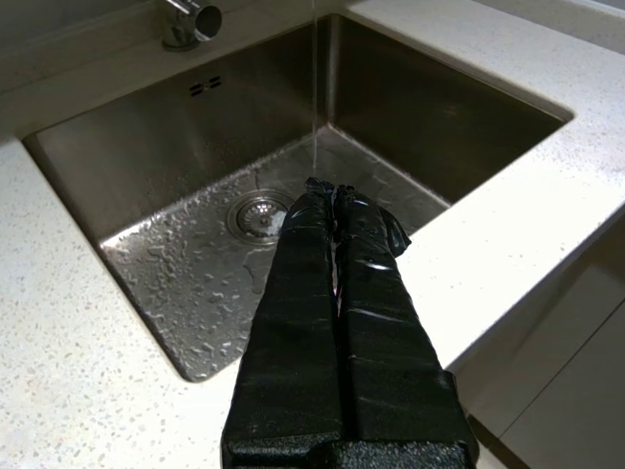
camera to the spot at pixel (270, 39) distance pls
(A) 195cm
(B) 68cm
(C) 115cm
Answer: B
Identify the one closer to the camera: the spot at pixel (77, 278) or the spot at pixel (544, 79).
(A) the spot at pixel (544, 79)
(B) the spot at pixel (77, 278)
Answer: B
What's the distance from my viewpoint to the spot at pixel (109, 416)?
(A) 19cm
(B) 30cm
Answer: B
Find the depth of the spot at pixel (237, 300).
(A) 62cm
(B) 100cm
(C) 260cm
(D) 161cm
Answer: A
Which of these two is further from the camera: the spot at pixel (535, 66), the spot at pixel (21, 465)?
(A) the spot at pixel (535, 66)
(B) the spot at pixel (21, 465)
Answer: A
